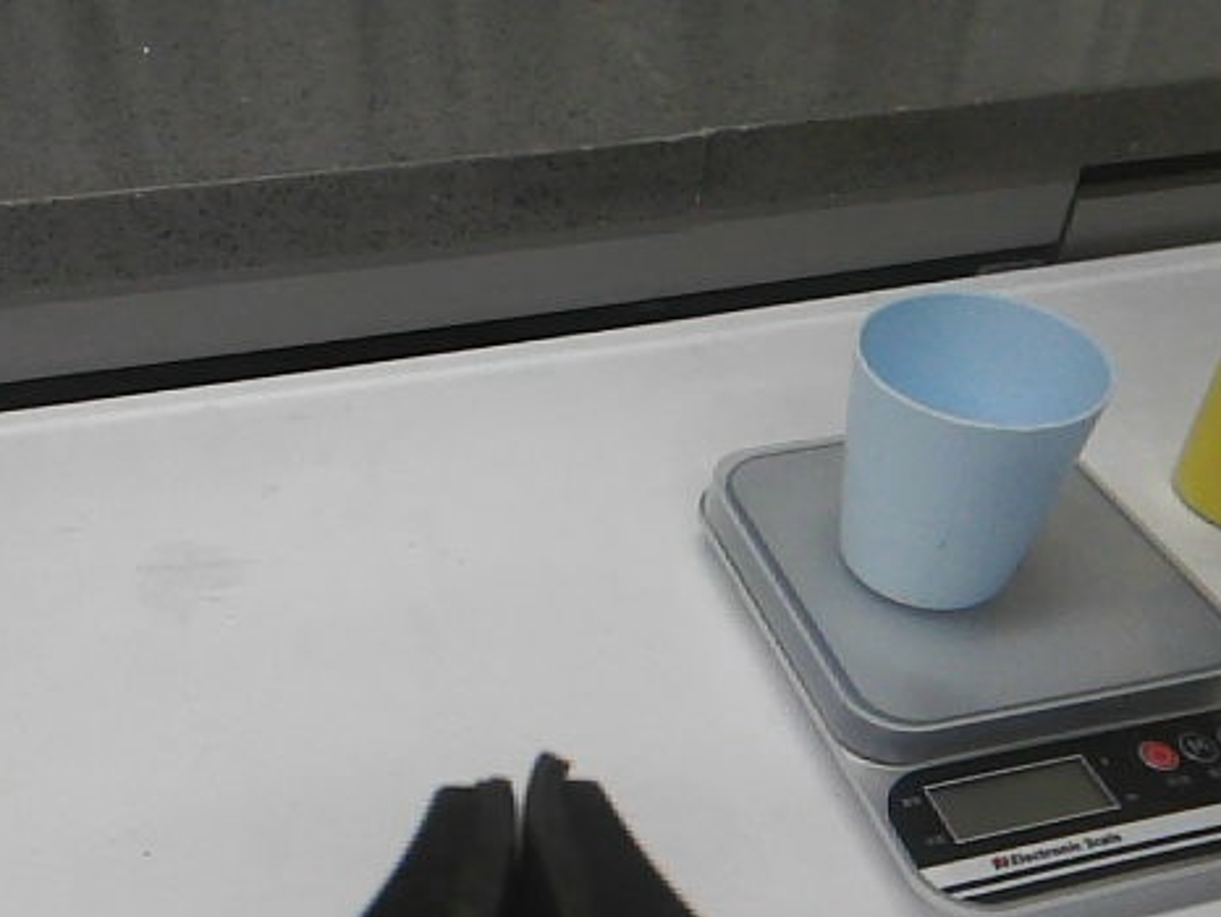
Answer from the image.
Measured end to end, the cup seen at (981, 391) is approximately 0.102 m.
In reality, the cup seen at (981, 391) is 0.064 m wide.
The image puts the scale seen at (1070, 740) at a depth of 0.407 m.
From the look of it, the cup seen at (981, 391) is 0.427 m from the camera.
